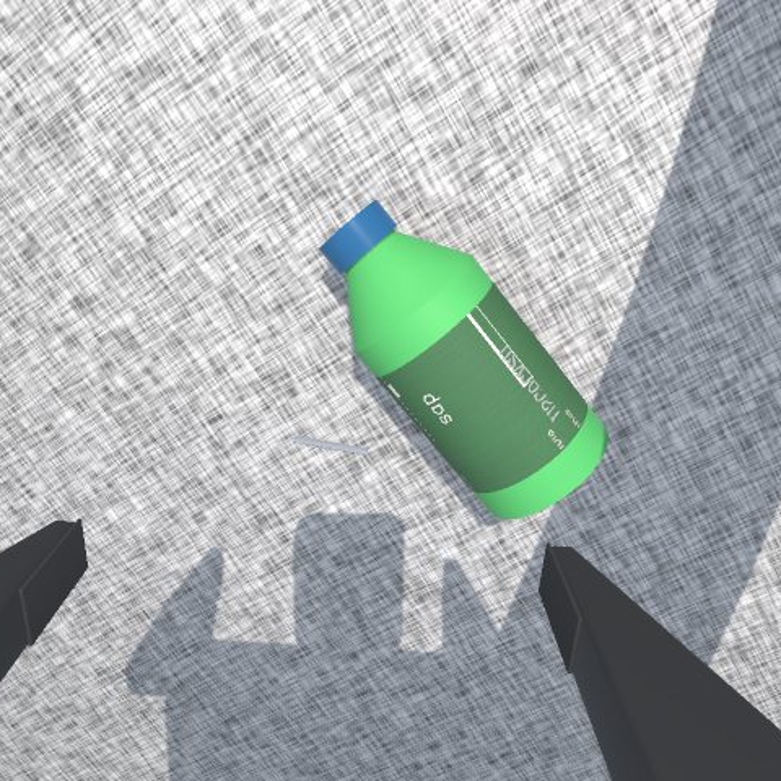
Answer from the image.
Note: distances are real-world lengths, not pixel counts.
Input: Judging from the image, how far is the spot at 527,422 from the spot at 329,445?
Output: Approx. 11 centimeters
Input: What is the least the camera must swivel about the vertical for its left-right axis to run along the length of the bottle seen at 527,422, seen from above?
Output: Approx. 51 degrees
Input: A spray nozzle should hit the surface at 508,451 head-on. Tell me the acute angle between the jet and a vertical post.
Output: Approx. 7 degrees
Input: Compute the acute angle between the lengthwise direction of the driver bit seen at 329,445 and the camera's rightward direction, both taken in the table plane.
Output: Approx. 10 degrees
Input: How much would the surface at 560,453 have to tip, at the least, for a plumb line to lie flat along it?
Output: Approx. 68 degrees
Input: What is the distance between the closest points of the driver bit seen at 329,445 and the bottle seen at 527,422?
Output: Approx. 4 centimeters
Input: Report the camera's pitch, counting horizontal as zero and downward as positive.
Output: Approx. 73 degrees
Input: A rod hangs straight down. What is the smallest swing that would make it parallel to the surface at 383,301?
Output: Approx. 54 degrees
